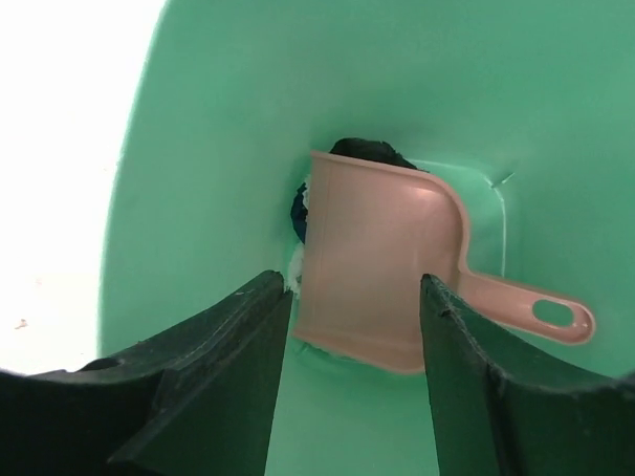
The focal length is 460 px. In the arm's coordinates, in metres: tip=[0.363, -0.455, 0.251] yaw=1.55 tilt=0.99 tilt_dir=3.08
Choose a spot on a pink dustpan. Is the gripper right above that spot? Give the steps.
Pink dustpan: at (389, 224)
Spot straight below the gripper: (344, 277)
Error right in the picture ≈ 0.031 m
Error up in the picture ≈ 0.038 m
Picture right, in the arm's axes = (cos(yaw), sin(yaw)) = (cos(1.55), sin(1.55)) = (0.021, 1.000)
Picture up, in the arm's axes = (-sin(yaw), cos(yaw)) = (-1.000, 0.021)
Move = error right × picture right + error up × picture up = 0.031 × (0.021, 1.000) + 0.038 × (-1.000, 0.021) = (-0.037, 0.032) m
Goal = tip + move = (0.363, -0.455) + (-0.037, 0.032) = (0.326, -0.423) m
Distance to move = √((-0.037)² + 0.032²) = 0.049 m
Lined up (within 0.02 m)? 0.049 ≥ 0.02, so no
